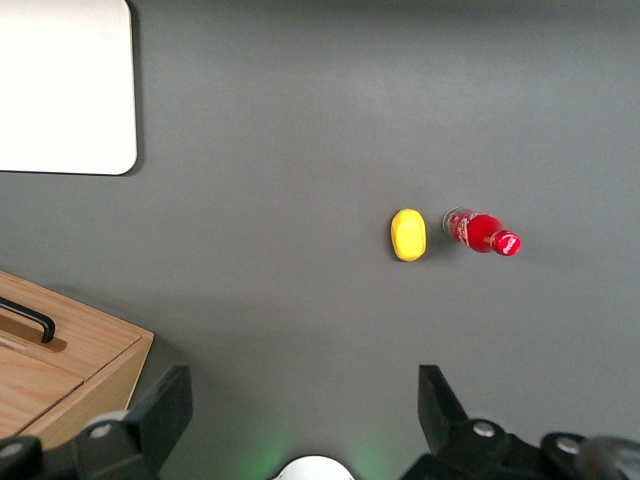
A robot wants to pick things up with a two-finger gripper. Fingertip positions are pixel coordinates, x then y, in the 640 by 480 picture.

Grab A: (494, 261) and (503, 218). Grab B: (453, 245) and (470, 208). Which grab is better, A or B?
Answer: A

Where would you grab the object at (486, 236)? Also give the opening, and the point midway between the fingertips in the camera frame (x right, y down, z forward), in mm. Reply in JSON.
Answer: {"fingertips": [[485, 257], [502, 219]], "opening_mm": 49, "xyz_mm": [205, -2, 466]}

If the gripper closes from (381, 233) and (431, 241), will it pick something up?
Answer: No

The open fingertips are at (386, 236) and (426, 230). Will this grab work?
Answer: Yes

